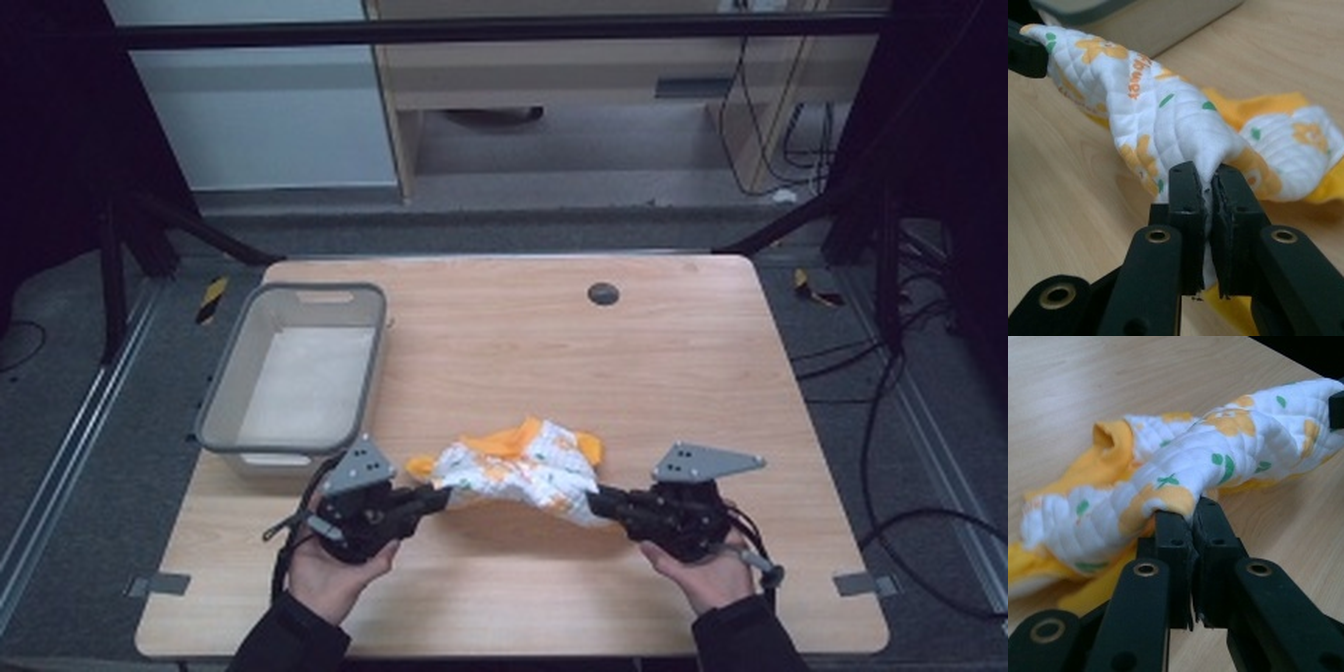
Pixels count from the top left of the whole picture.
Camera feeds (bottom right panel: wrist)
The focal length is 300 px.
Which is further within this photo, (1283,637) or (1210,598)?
(1210,598)

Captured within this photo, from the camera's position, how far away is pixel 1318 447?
0.645 ft

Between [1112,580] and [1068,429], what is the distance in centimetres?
17.9

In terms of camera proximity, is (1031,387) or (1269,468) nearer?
(1269,468)

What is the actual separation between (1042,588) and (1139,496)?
12.0cm

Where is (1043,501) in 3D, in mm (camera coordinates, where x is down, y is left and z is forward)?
(-1, 83, 185)

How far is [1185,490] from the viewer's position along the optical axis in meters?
0.107

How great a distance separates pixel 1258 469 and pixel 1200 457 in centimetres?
5.9

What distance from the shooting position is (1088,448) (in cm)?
27.5

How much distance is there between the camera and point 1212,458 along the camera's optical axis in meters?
0.131

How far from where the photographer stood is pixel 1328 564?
25.4cm

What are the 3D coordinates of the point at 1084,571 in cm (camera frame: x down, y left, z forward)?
(3.7, 5.0, 16.0)

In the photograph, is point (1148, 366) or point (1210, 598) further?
point (1148, 366)

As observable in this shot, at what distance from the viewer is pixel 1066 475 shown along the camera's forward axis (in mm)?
238

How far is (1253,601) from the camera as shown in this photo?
0.205 ft

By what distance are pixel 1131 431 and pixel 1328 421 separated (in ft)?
0.457

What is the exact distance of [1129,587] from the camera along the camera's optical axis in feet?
0.214
